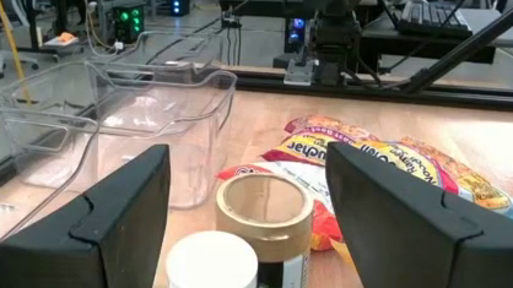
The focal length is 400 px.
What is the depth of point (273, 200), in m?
0.25
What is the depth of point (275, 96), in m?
0.74
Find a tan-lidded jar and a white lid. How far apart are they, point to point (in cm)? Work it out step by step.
Tan-lidded jar: pixel (263, 202), depth ≈ 25.1 cm
White lid: pixel (211, 259), depth ≈ 19.2 cm
Gap across the image ≈ 3.5 cm
Depth gap = 25.1 − 19.2 = 5.9 cm
Distance = √(gap across the image² + depth gap²) = √(3.5² + 5.9²) = 6.9 cm
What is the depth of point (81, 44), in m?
4.41
